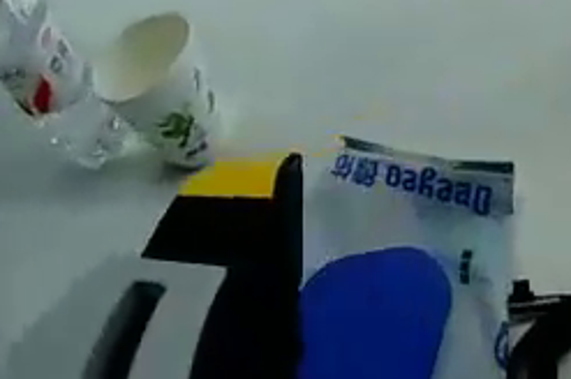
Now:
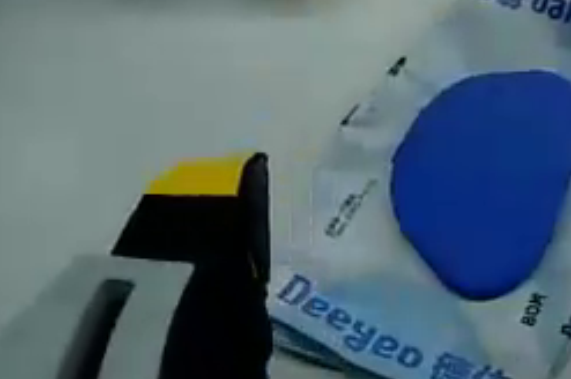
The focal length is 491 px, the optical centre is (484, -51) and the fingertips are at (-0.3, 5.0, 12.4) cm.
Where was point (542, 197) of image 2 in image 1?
[412, 364]
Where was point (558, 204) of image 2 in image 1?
[429, 370]
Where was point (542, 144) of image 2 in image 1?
[407, 317]
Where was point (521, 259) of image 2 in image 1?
out of view
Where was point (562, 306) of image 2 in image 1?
out of view
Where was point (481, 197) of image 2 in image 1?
[357, 370]
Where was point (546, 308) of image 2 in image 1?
out of view
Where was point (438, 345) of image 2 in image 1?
out of view
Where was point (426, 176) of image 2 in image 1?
[312, 351]
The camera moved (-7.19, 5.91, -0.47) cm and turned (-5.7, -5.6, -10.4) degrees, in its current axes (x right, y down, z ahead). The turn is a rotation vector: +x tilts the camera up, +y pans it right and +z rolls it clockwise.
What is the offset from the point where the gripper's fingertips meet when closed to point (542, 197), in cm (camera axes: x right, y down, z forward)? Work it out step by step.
In image 1: (412, 364)
Lens distortion: too large to triangulate
Depth ≈ 18.3 cm
Right of the camera ≈ 2.4 cm
Down from the camera ≈ 10.2 cm
From the fingertips = (right, down, depth) − fingertips = (2.4, 10.2, 18.3) − (-0.3, 5.0, 12.4) = (2.7, 5.2, 5.9) cm
Would the fingertips close on that exact spot? no
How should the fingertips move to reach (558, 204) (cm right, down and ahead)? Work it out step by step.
In image 1: (429, 370)
Lens distortion: too large to triangulate
Depth ≈ 18.2 cm
Right of the camera ≈ 3.0 cm
Down from the camera ≈ 10.5 cm
From the fingertips = (right, down, depth) − fingertips = (3.0, 10.5, 18.2) − (-0.3, 5.0, 12.4) = (3.3, 5.5, 5.8) cm
Would the fingertips close on that exact spot? no
